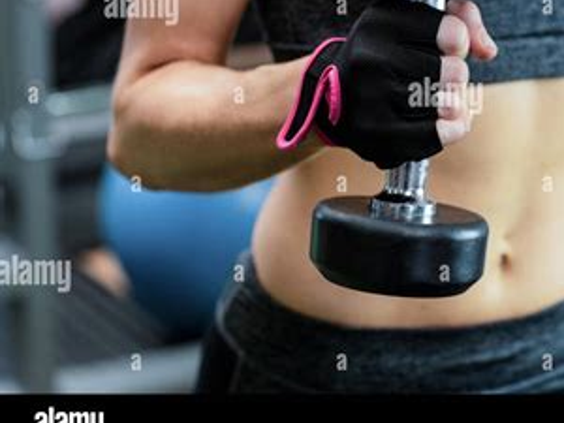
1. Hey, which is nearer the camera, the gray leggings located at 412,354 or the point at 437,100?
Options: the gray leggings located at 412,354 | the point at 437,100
the point at 437,100
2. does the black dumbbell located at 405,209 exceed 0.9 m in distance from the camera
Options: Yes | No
Yes
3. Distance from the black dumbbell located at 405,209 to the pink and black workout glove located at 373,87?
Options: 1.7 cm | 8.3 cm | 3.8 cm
8.3 cm
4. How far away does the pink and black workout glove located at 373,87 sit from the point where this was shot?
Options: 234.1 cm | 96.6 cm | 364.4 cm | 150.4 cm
150.4 cm
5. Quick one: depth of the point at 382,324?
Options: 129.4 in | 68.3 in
68.3 in
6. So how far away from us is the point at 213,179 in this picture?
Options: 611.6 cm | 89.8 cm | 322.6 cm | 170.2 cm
170.2 cm
